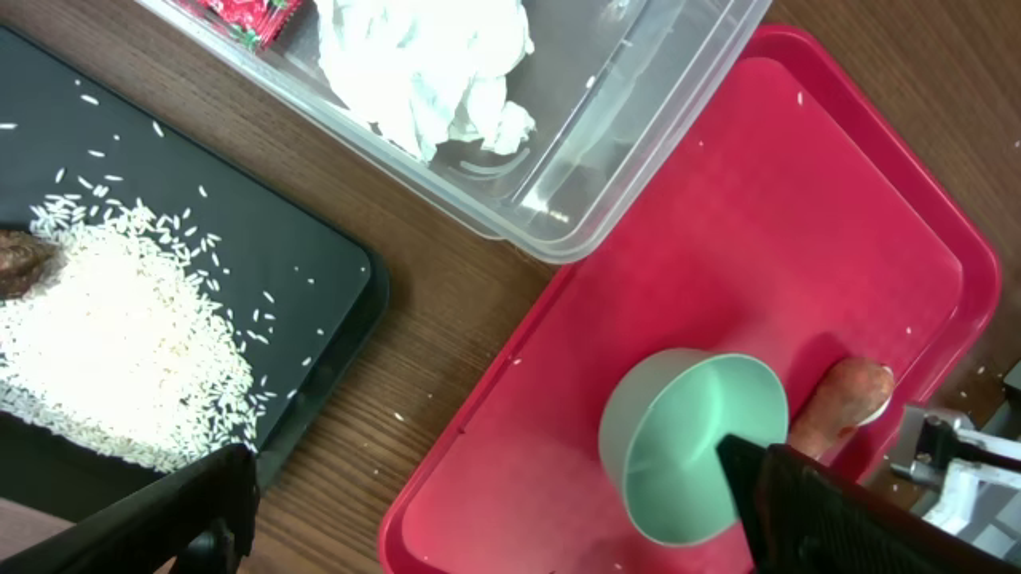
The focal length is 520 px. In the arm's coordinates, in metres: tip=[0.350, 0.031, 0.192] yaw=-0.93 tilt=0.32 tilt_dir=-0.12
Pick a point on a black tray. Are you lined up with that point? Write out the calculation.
Black tray: at (66, 480)
Spot straight below the gripper: (427, 268)
Gap right in the picture ≈ -0.192 m
Gap up in the picture ≈ -0.107 m
Picture right, in the arm's axes = (cos(yaw), sin(yaw)) = (cos(-0.93), sin(-0.93)) = (0.598, -0.802)
Picture up, in the arm's axes = (-sin(yaw), cos(yaw)) = (0.802, 0.598)
Move = gap right · picture right + gap up · picture up = -0.192 · (0.598, -0.802) + (-0.107) · (0.802, 0.598) = (-0.201, 0.090) m
New position = tip + move = (0.350, 0.031) + (-0.201, 0.090) = (0.149, 0.121) m
Distance to move = √((-0.201)² + 0.090²) = 0.220 m
Lined up (within 0.02 m)? 0.220 ≥ 0.02, so no
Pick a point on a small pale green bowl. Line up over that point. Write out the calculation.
Small pale green bowl: at (696, 396)
Spot straight below the gripper: (427, 268)
Gap right in the picture ≈ 0.171 m
Gap up in the picture ≈ -0.088 m
Picture right, in the arm's axes = (cos(yaw), sin(yaw)) = (cos(-0.93), sin(-0.93)) = (0.598, -0.802)
Picture up, in the arm's axes = (-sin(yaw), cos(yaw)) = (0.802, 0.598)
Move = gap right · picture right + gap up · picture up = 0.171 · (0.598, -0.802) + (-0.088) · (0.802, 0.598) = (0.032, -0.190) m
New position = tip + move = (0.350, 0.031) + (0.032, -0.190) = (0.382, -0.159) m
Distance to move = √(0.032² + (-0.190)²) = 0.193 m
Lined up before moving (within 0.02 m)? 0.193 ≥ 0.02, so no
